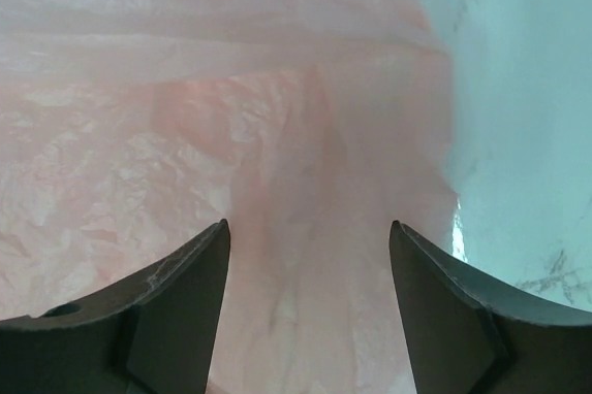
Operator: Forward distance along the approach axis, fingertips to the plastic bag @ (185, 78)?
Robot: 5.8 cm forward.
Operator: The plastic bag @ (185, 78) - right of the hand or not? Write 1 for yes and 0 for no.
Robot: 0
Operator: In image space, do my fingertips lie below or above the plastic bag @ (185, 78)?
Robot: Below.
